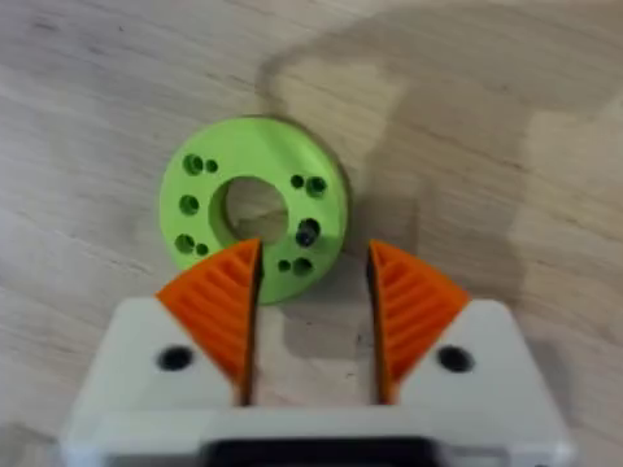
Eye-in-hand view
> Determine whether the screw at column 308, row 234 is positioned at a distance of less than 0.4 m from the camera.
yes
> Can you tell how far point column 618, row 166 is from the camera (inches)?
8.2 in
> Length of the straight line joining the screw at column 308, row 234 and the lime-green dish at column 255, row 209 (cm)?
3.5 cm
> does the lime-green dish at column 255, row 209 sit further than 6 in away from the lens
yes
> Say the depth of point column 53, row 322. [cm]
27.0 cm
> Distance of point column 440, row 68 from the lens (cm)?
20.7 cm
